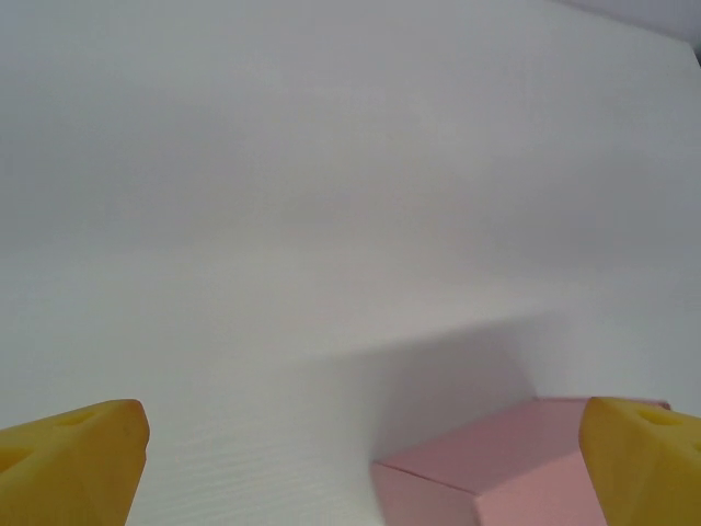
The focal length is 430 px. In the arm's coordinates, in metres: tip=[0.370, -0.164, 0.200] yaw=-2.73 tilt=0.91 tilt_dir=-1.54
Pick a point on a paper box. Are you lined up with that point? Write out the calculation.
Paper box: at (515, 471)
Where the gripper would land if lowered vertically: (221, 426)
Gap right in the image ≈ 0.122 m
Gap up in the image ≈ -0.021 m
Image right, in the arm's axes = (cos(yaw), sin(yaw)) = (cos(-2.73), sin(-2.73)) = (-0.916, -0.400)
Image up, in the arm's axes = (-sin(yaw), cos(yaw)) = (0.400, -0.916)
Move = gap right × image right + gap up × image up = 0.122 × (-0.916, -0.400) + (-0.021) × (0.400, -0.916) = (-0.120, -0.030) m
Target = tip + move = (0.370, -0.164) + (-0.120, -0.030) = (0.250, -0.194) m
Distance to move = √((-0.120)² + (-0.030)²) = 0.124 m
Lined up (within 0.02 m)? 0.124 ≥ 0.02, so no
